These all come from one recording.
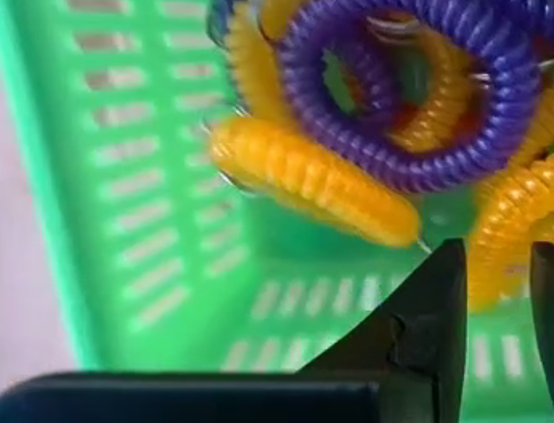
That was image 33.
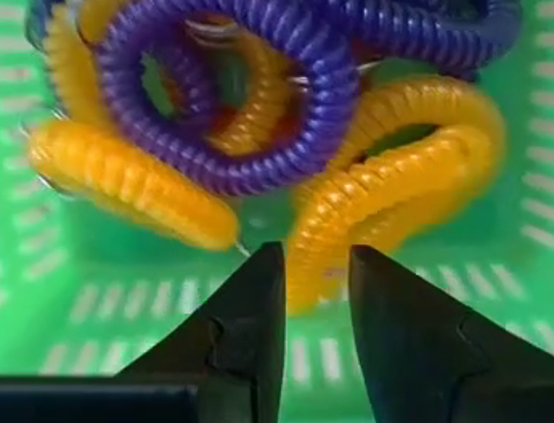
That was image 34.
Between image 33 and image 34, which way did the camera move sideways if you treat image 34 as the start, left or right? left
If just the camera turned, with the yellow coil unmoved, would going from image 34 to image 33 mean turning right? no
